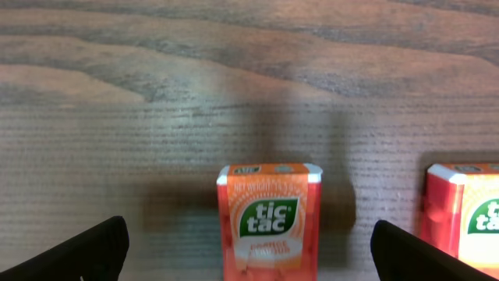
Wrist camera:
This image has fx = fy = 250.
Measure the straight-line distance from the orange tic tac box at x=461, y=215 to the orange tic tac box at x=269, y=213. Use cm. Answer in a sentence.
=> That's roughly 7.0 cm.
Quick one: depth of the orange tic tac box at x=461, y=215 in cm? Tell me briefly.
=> Maybe 9.2 cm.
